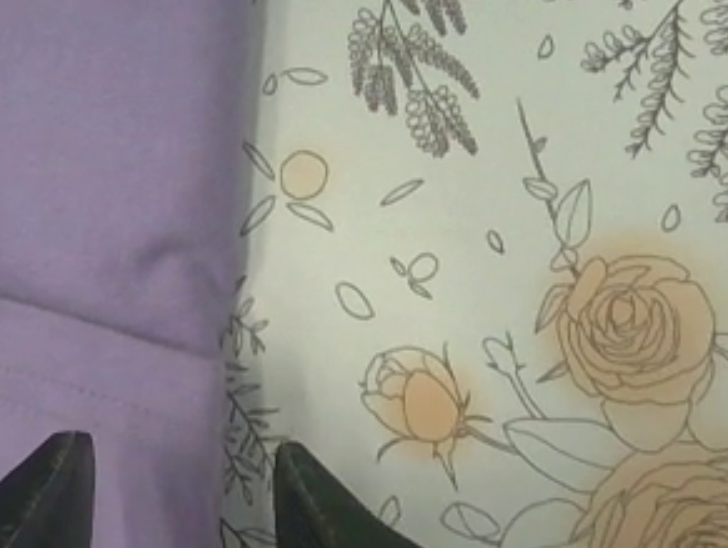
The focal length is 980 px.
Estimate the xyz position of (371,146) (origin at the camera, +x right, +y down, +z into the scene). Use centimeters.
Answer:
(0.1, -2.4, 18.7)

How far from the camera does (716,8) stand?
0.186 meters

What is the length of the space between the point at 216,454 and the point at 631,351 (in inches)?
2.97

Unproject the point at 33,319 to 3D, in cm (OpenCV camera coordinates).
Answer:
(-6.1, 0.8, 17.5)

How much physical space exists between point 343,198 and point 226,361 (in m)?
0.038

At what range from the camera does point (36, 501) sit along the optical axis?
0.105 meters

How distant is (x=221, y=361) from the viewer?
7.12 inches

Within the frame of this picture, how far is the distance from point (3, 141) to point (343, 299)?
0.072m

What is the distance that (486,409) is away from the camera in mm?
182

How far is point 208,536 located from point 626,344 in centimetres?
8.1

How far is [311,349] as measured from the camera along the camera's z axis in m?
0.185

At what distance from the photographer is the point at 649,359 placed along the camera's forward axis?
0.597 ft

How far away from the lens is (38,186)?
18.0 centimetres

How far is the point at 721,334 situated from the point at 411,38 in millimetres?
76

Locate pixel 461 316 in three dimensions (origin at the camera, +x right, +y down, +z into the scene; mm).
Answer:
(17, 8, 184)

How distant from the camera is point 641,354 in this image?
182 mm

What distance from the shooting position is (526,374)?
0.183 meters
